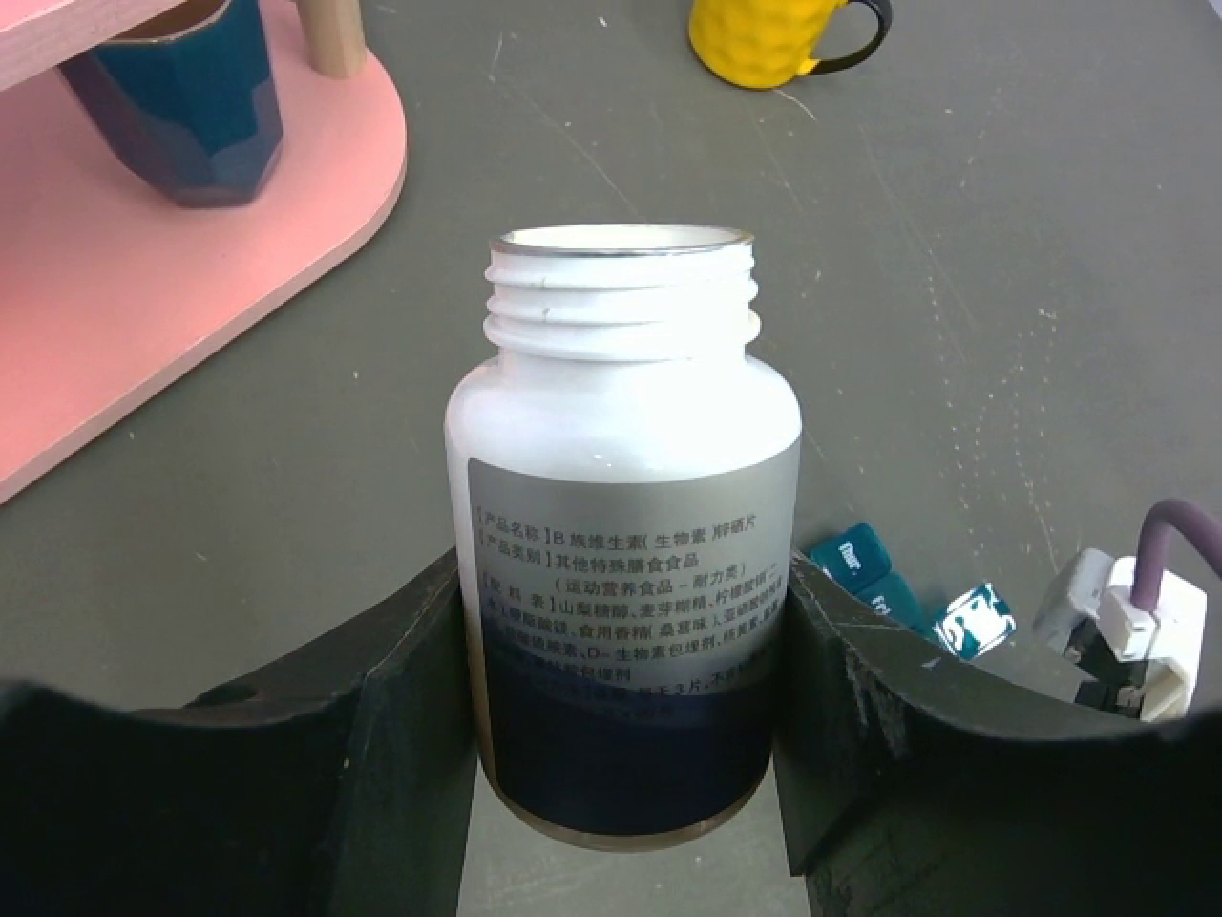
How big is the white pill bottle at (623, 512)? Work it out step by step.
Physical size: about 9.1 cm
Endpoints: (623, 226), (623, 849)
Size in pixels = 849 - 226 = 623 px
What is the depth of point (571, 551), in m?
0.092
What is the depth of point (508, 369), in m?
0.095
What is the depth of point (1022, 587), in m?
0.420
